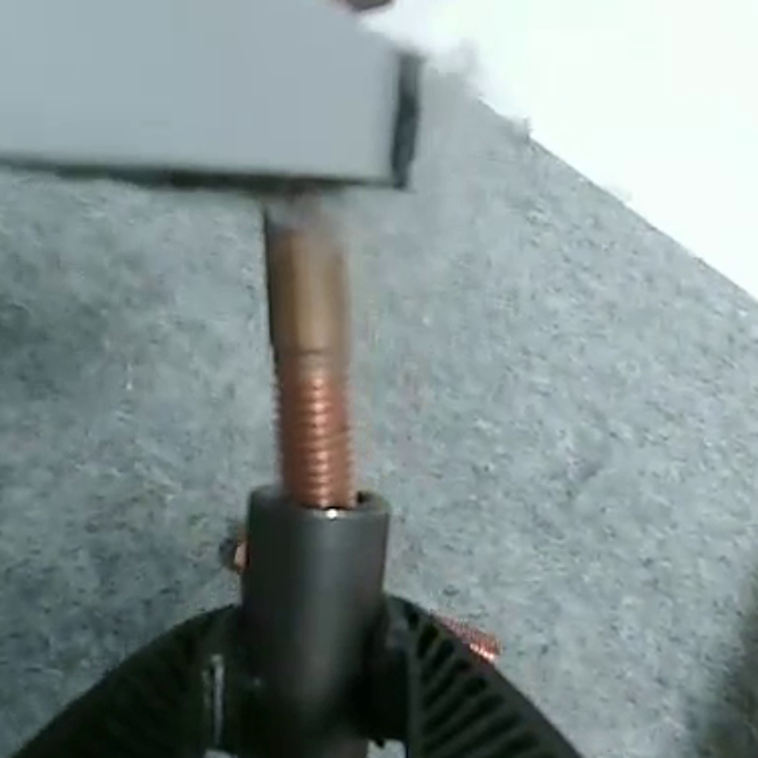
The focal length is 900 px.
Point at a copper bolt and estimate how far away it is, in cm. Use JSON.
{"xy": [304, 254], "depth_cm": 10.9}
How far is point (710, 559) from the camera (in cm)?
29.5
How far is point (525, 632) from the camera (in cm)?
24.9
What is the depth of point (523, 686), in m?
0.236
